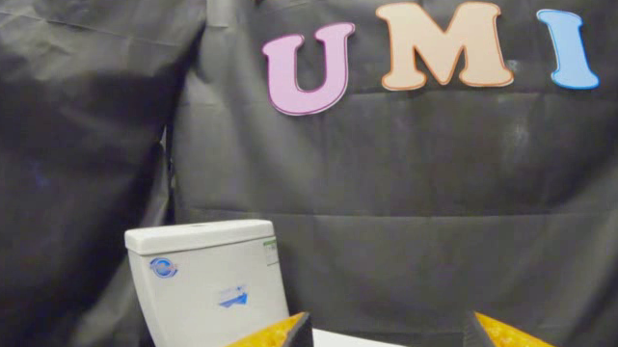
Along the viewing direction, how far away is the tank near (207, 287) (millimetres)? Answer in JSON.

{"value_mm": 541}

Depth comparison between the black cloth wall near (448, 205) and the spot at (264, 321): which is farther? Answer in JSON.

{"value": "black cloth wall near (448, 205)"}

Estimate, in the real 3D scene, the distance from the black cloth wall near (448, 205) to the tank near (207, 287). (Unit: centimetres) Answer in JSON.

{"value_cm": 58.3}

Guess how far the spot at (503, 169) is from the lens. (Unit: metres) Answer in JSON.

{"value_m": 0.655}

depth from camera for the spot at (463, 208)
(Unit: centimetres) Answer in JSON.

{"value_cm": 69.5}

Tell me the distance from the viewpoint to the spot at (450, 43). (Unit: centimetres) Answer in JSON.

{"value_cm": 68.9}

